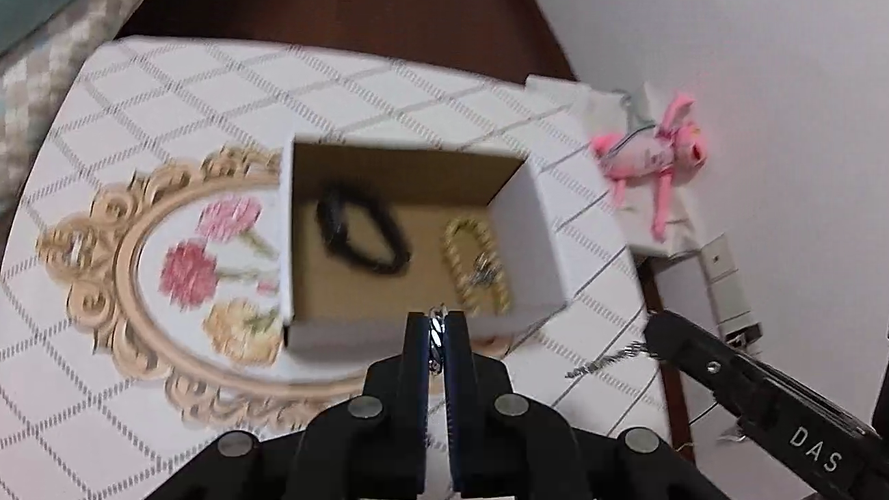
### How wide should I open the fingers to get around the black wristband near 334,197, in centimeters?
About 7.4cm

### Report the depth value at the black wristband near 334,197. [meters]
About 0.284m

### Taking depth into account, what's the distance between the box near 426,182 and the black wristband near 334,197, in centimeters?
About 7.0cm

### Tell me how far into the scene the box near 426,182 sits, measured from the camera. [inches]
About 12.3in

